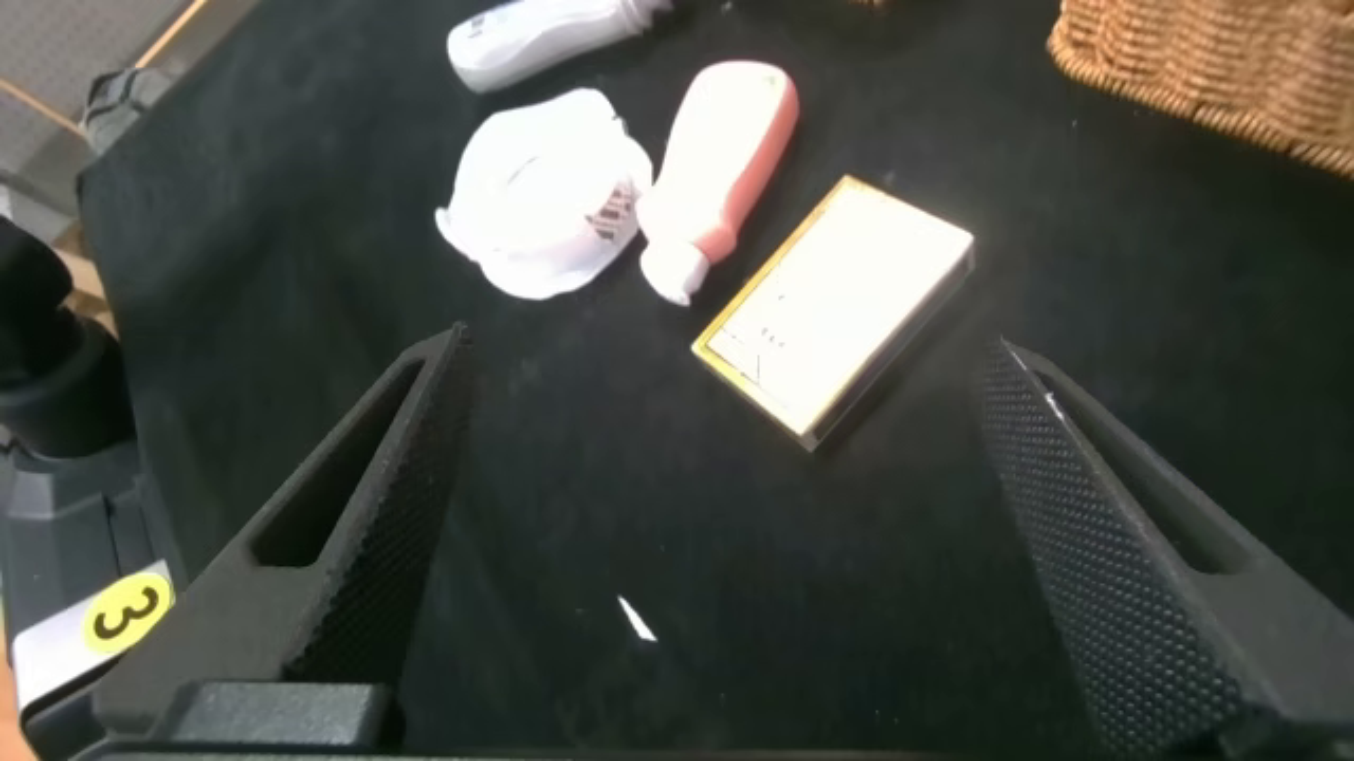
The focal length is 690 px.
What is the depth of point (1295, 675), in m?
0.067
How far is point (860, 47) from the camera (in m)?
0.323
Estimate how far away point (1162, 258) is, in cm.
23.1
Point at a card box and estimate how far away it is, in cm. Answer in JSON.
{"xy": [840, 307], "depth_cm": 25.5}
